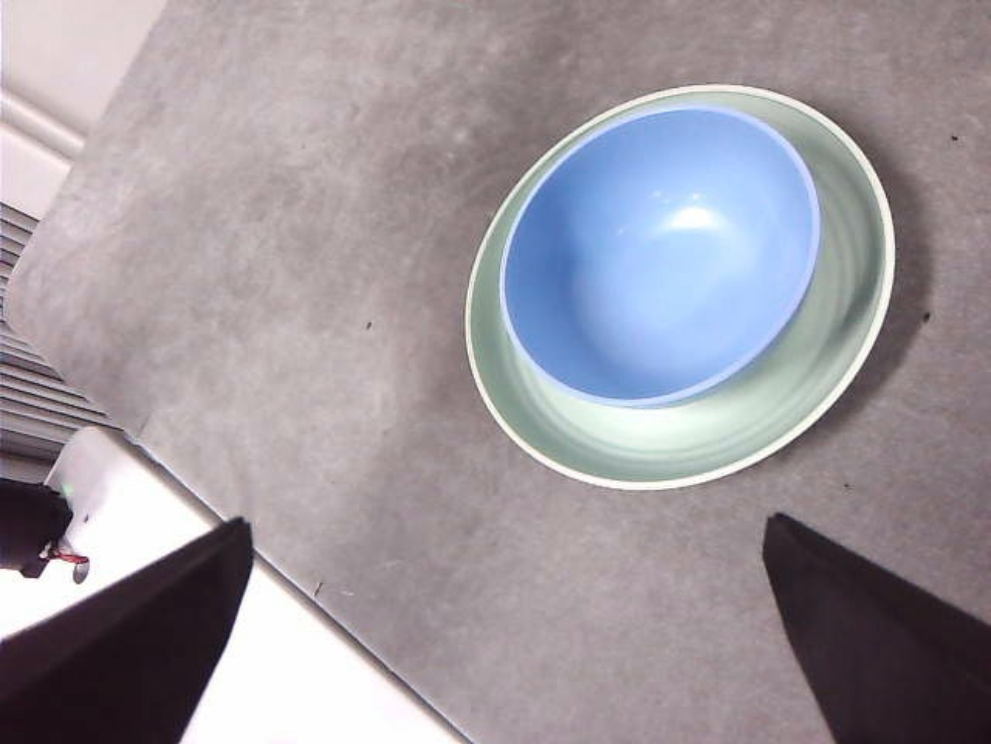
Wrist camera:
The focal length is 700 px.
If the robot picked up the green plate seen at column 700, row 440, which way would it have to carry it in the image to reach the bowl seen at column 658, row 259, down or up?
Up
Does the green plate seen at column 700, row 440 measure over 4 inches across? Return a boolean.
True
Tell me which way the green plate seen at column 700, row 440 should move sideways to be centred in the frame.
Left
which direction does the bowl seen at column 658, row 259 have to move sideways to be centered in the pic?
Left
